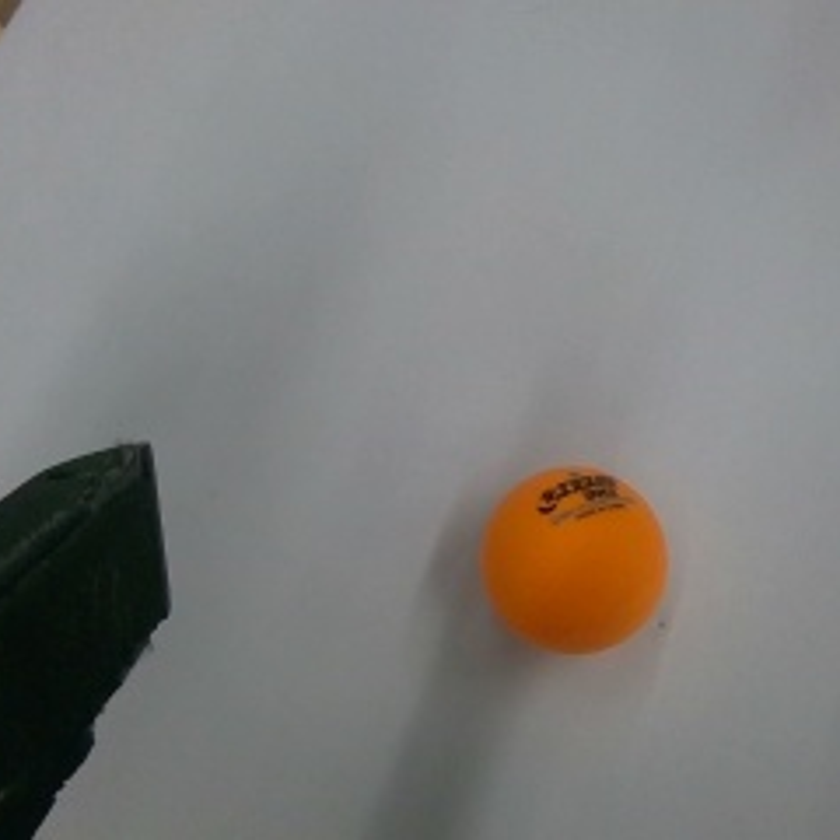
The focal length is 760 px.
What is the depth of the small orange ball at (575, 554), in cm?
16.0
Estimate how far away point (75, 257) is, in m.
0.23
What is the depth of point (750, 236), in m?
0.21
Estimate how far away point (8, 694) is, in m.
0.06
